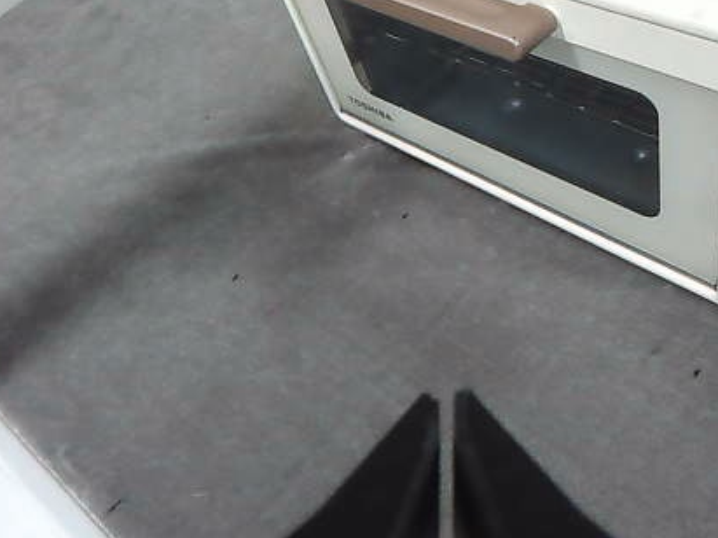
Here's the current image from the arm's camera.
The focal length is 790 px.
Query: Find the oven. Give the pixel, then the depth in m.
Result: <603, 41>, 0.316m
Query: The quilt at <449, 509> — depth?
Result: not found
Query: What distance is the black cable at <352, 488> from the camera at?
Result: not in the image
